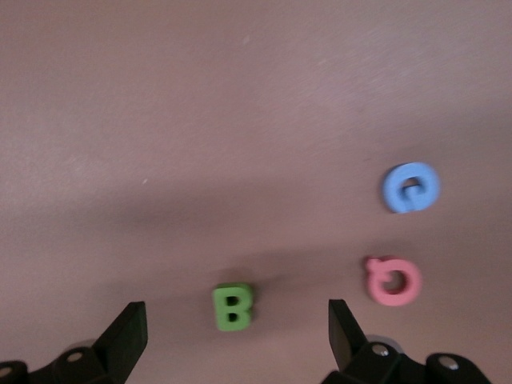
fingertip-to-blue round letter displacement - right 0.11 metres, then up 0.06 metres, then forward 0.03 metres
